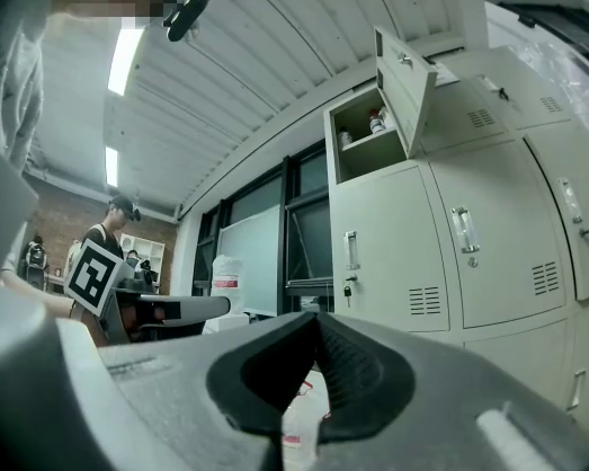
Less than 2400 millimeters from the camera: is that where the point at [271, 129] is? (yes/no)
Yes.
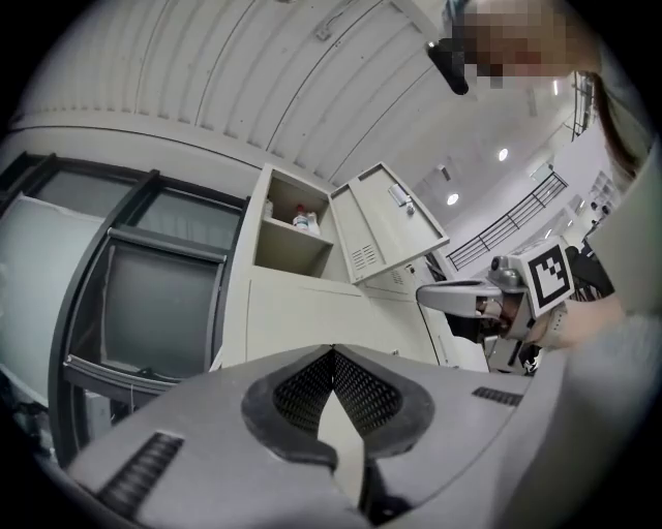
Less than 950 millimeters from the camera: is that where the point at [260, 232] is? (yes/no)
Yes.
